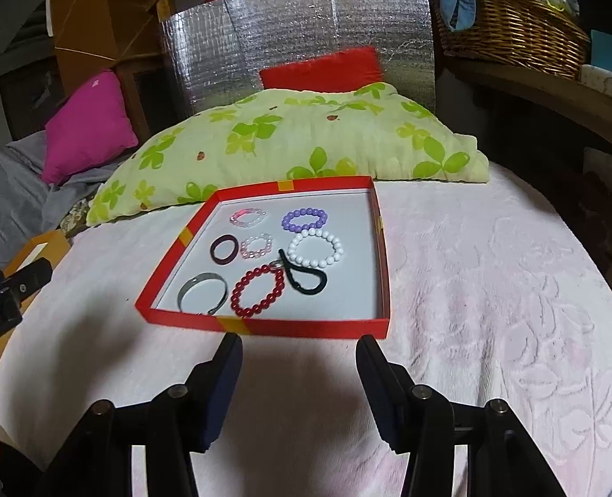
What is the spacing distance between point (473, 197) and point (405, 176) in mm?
127

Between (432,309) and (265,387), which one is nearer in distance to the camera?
(265,387)

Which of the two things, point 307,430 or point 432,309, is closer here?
point 307,430

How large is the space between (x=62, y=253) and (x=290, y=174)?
57.7cm

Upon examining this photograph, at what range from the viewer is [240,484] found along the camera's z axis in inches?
5.53

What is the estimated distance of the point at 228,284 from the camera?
0.302 metres

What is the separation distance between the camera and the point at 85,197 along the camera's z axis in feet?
1.951

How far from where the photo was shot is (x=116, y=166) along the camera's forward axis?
68.9 cm

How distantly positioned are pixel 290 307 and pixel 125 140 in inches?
31.90

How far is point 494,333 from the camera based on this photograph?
20.9 cm

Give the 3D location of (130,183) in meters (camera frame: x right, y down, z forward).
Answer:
(-0.386, -0.151, 0.505)

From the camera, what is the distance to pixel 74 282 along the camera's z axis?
0.364m

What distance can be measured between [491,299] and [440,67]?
0.895m

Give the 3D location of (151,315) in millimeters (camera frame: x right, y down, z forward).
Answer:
(-170, 71, 259)

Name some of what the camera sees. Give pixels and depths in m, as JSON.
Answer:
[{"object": "tray", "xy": [382, 265], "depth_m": 0.275}]

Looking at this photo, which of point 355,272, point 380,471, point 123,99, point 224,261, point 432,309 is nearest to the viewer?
point 380,471

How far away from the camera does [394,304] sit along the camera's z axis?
0.842 ft

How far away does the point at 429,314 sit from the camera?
24.1 cm
